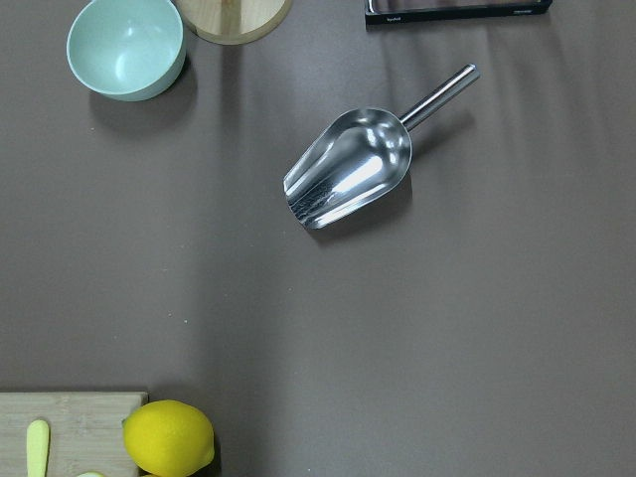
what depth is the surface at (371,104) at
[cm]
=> It's 53 cm away.
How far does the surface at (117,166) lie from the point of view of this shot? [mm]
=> 541 mm, roughly.
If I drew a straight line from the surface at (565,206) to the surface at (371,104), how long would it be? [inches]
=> Approximately 9 in.
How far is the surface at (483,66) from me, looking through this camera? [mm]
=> 525 mm, roughly.
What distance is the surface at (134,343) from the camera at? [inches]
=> 20 in.
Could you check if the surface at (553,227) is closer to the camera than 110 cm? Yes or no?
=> yes
